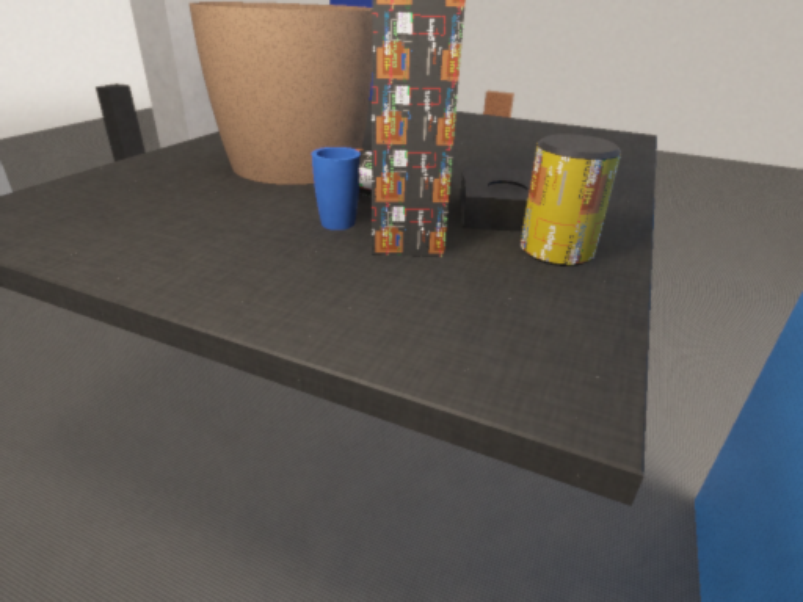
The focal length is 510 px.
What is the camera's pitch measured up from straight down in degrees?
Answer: 58
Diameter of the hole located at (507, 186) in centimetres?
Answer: 4.5
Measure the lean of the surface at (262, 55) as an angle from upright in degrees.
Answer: 3
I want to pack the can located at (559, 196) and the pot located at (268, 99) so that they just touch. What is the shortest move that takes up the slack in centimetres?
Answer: 26.7
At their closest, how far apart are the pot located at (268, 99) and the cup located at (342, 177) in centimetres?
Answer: 10.0
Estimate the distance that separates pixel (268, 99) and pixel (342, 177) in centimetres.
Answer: 16.9
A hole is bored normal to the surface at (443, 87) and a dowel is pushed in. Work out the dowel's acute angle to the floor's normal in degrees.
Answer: 90
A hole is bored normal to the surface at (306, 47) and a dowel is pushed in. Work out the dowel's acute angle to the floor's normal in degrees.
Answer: 87
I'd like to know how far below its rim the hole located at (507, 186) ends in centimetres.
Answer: 0.4
